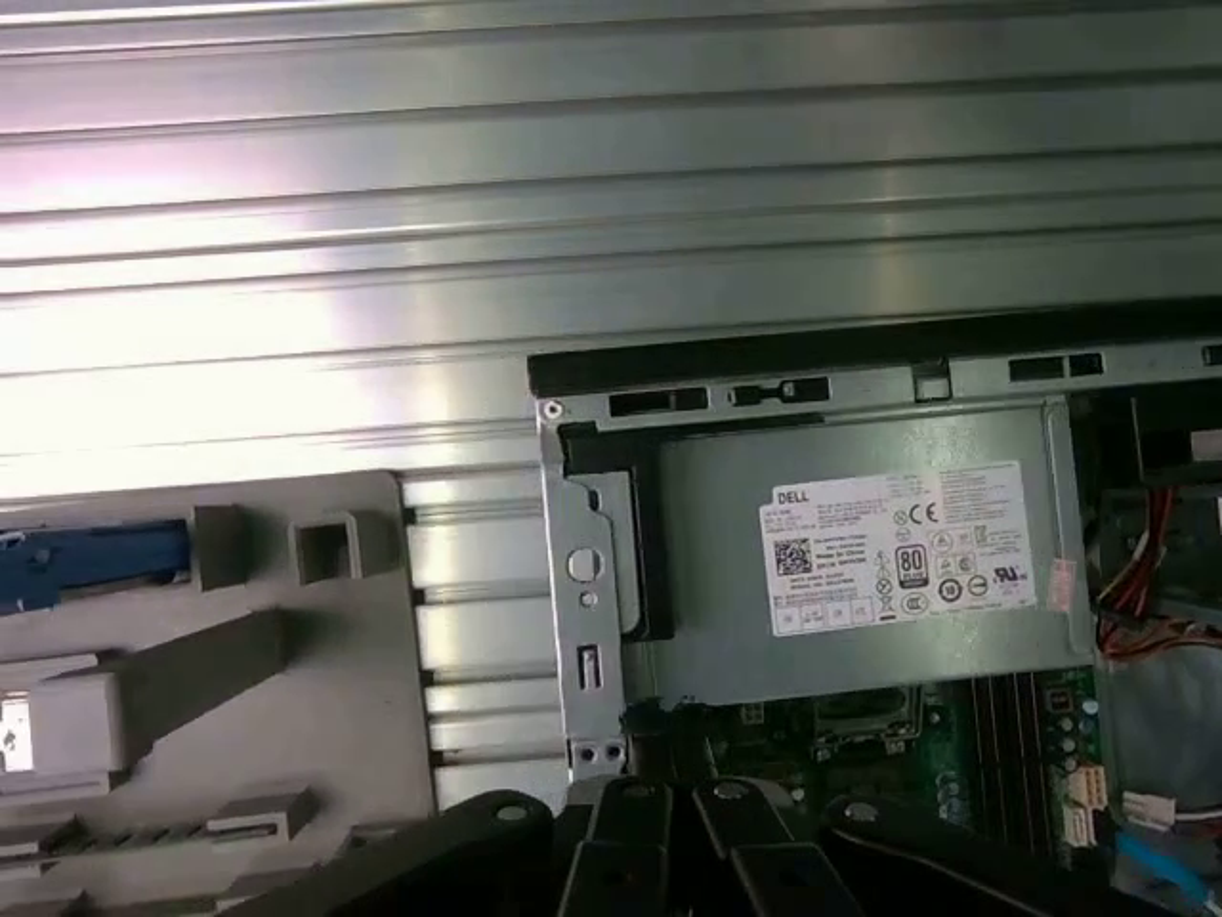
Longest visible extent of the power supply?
about 119 mm
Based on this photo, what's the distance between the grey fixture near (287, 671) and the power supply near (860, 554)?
about 274 mm
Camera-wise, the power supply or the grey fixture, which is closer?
the power supply
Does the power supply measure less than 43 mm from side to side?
nope
